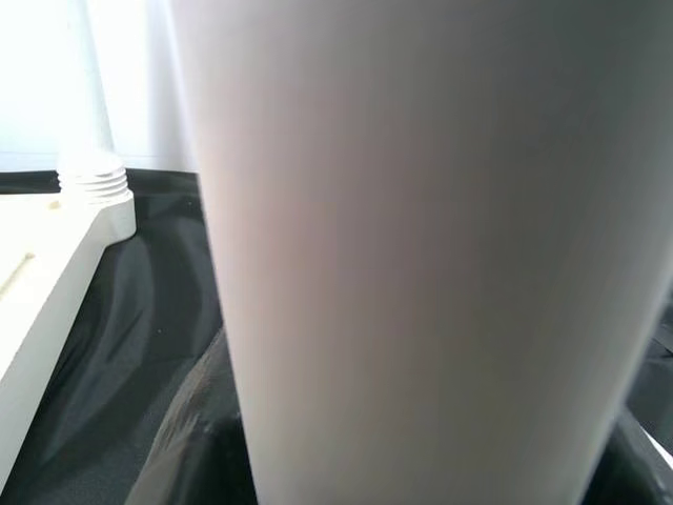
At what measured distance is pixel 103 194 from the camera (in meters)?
0.34

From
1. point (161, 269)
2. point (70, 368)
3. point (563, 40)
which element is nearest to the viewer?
point (563, 40)

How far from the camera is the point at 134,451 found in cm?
19.3

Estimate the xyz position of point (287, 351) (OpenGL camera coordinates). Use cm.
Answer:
(-0.6, -1.3, -5.2)

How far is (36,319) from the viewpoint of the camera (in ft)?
0.75

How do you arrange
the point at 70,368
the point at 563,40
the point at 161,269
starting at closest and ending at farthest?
1. the point at 563,40
2. the point at 70,368
3. the point at 161,269

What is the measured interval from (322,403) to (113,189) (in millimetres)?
355

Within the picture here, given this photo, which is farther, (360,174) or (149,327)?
(149,327)

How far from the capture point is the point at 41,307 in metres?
0.24

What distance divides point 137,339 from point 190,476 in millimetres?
238

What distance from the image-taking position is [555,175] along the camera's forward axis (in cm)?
3.9

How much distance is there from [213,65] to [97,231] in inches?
13.68

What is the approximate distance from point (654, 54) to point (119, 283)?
1.125 ft

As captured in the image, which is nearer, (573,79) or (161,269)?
(573,79)

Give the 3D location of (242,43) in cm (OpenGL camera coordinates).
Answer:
(-0.9, 1.9, -3.9)

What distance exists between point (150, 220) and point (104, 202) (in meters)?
0.06

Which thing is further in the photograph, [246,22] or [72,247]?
[72,247]

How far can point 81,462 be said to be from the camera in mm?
185

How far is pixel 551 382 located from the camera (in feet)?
0.16

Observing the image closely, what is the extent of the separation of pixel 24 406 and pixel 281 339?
21.2 cm

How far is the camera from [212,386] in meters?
0.07

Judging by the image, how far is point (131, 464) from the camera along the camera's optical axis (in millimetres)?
187

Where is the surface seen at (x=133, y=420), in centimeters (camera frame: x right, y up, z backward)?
(-10.2, -8.5, -20.9)
